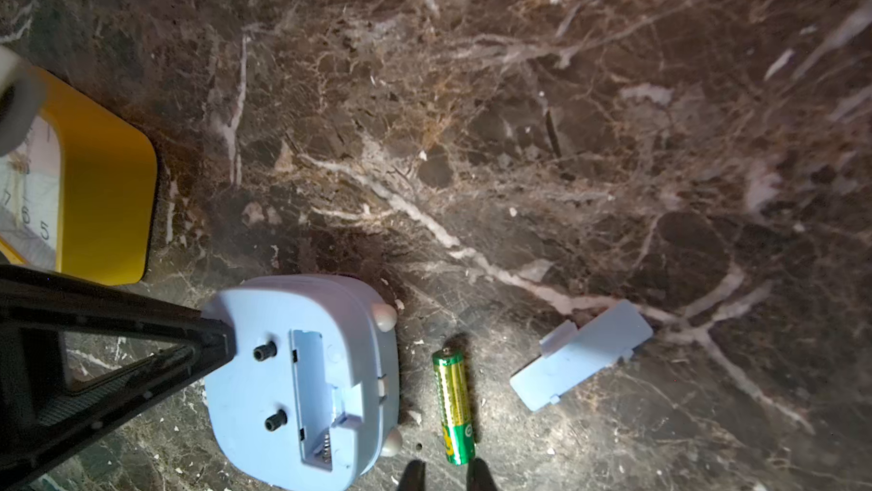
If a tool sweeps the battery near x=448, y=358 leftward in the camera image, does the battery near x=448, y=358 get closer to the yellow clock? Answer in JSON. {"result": "yes"}
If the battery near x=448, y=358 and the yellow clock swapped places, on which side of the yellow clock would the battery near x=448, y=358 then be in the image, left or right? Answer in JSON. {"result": "left"}
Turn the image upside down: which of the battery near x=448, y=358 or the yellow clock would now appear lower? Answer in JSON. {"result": "the yellow clock"}
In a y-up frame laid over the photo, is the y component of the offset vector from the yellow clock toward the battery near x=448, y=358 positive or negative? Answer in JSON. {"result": "negative"}
